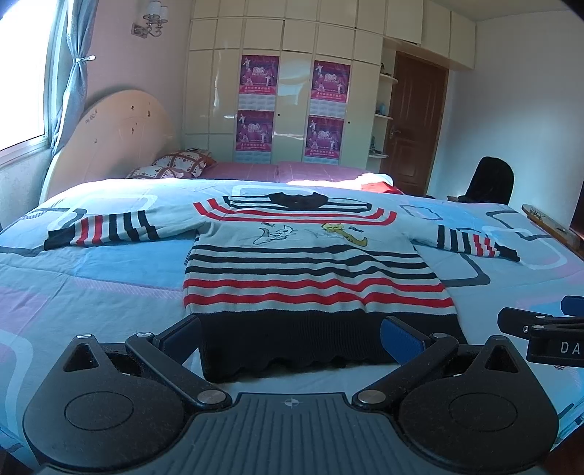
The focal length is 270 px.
When the spot at (489,77) and the spot at (330,369) are compared by distance to the camera, the closer is the spot at (330,369).
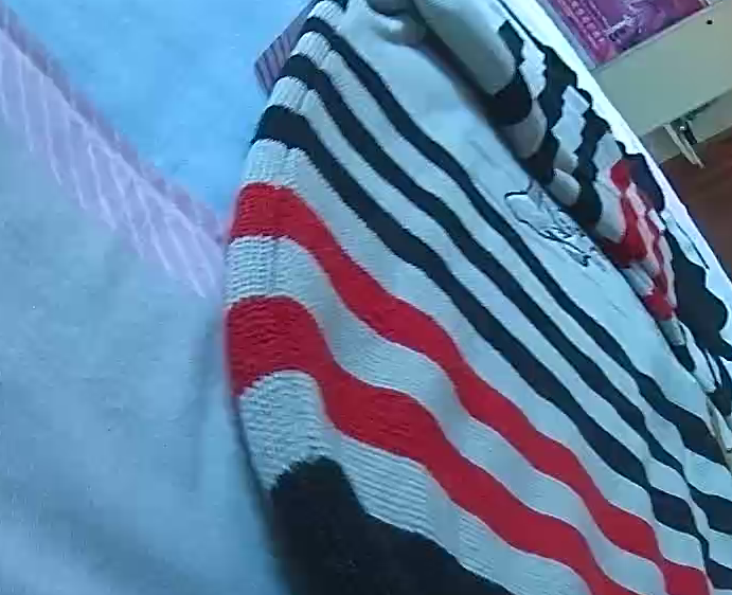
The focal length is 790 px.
When the spot at (171,69) and the spot at (690,179) are compared by distance to the camera, the closer is the spot at (171,69).
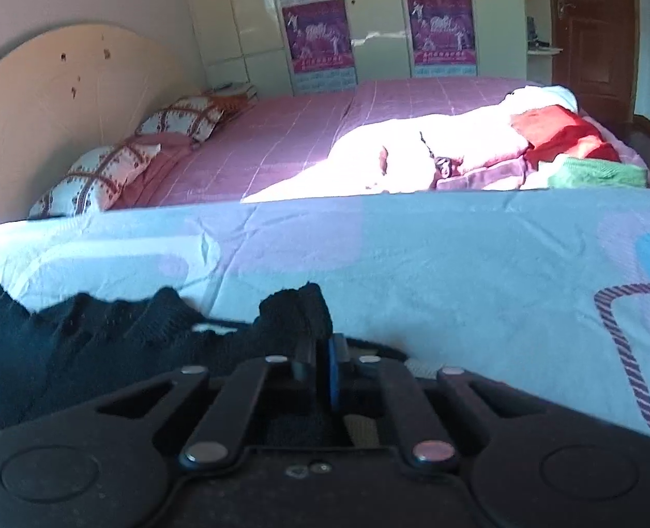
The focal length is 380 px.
When the spot at (4,259) and the spot at (189,167) are compared by distance to the camera, the closer is the spot at (4,259).
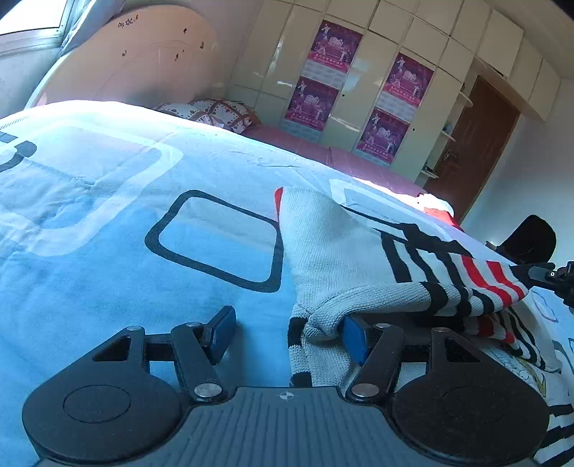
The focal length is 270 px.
When the spot at (152,39) and the spot at (292,22) are compared by distance to the camera, the closer is the spot at (152,39).
